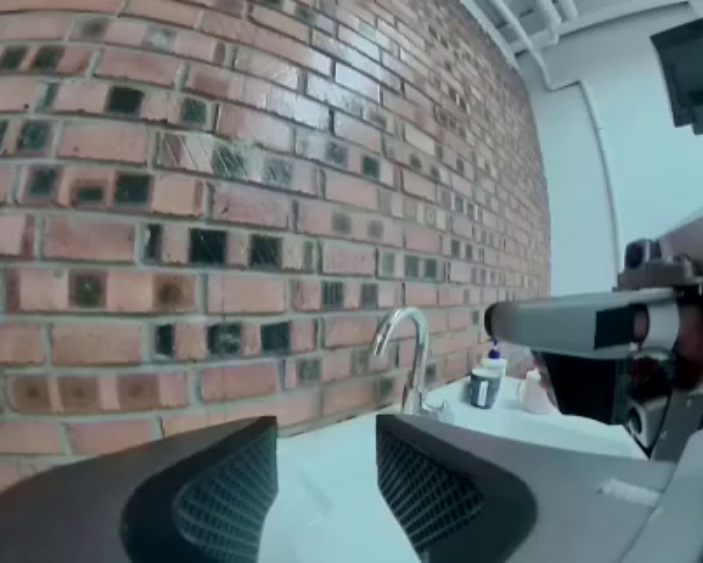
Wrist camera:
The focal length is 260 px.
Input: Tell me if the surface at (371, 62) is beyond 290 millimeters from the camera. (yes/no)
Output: Yes
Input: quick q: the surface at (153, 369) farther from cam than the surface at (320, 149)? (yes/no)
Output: No
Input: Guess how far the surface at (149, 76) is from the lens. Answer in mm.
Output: Close to 242 millimeters.
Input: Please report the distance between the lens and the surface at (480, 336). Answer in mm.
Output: The surface at (480, 336) sits about 759 millimeters away.
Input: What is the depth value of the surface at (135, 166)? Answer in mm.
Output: Roughly 245 millimeters from the viewpoint.
